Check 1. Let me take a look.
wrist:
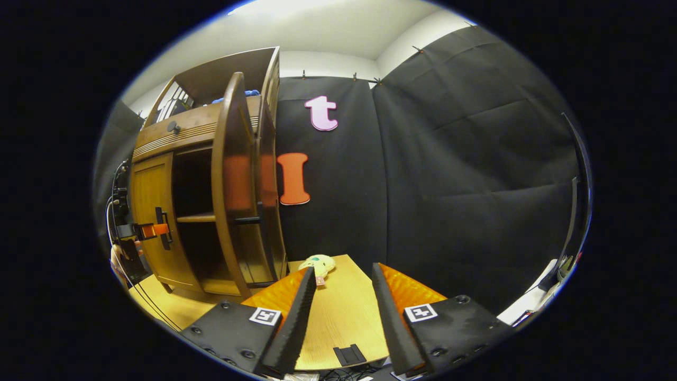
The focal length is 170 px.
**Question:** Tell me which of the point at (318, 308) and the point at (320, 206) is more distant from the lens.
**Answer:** The point at (320, 206) is deeper.

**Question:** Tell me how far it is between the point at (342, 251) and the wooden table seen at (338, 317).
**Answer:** Approximately 64.7 centimeters.

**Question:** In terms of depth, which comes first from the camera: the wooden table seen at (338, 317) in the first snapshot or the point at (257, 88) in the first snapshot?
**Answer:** Pretty sure it's the wooden table seen at (338, 317) in the first snapshot.

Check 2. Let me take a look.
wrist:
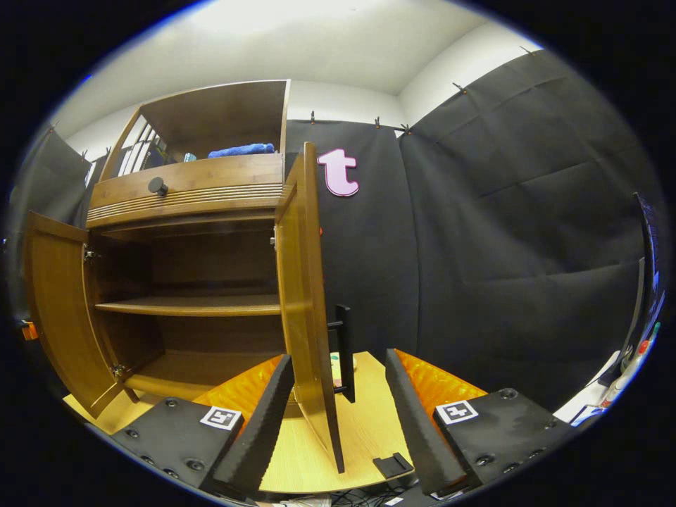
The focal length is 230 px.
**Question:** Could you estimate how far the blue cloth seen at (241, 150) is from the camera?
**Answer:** 48.6 centimeters, roughly.

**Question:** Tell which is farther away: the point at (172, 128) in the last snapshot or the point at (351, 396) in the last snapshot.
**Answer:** The point at (172, 128) in the last snapshot is the more distant one.

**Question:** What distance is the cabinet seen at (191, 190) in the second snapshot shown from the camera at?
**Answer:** 41.2 centimeters.

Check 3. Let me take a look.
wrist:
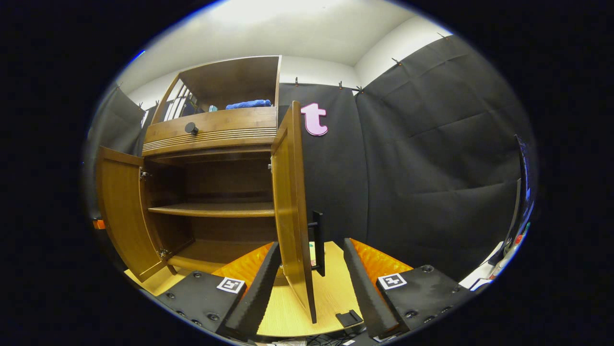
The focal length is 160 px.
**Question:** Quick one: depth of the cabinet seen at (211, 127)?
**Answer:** Close to 42.1 centimeters.

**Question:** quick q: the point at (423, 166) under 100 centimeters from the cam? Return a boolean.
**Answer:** true

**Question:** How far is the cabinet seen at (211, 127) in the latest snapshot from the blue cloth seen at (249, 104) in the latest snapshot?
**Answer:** approx 17.5 centimeters

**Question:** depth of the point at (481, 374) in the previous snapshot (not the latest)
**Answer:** Depth: 65.8 centimeters.

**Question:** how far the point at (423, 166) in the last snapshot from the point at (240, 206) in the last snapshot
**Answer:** Looks like 95.4 centimeters.

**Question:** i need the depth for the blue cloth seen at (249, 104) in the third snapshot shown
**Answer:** I'd estimate 49.1 centimeters.

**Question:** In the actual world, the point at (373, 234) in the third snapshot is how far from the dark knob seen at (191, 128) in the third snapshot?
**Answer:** Around 125.0 centimeters.

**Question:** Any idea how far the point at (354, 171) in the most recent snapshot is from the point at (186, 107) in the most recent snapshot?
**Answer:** Straight line: 116.8 centimeters.

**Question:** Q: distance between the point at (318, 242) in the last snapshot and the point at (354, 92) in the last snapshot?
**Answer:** roughly 157.8 centimeters

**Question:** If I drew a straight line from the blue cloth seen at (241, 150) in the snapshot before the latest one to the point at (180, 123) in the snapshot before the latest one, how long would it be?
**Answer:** Looks like 53.7 centimeters.

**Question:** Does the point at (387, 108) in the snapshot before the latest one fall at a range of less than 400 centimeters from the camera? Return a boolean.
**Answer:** true

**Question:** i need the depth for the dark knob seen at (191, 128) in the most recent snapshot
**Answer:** It's 36.5 centimeters away.

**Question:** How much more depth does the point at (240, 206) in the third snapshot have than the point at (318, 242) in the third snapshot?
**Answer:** By about 33.1 centimeters.

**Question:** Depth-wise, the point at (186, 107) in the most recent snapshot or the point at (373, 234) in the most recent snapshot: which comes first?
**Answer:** I'd say the point at (186, 107) in the most recent snapshot.

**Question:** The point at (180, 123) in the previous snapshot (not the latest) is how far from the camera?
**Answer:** I'd estimate 61.8 centimeters.

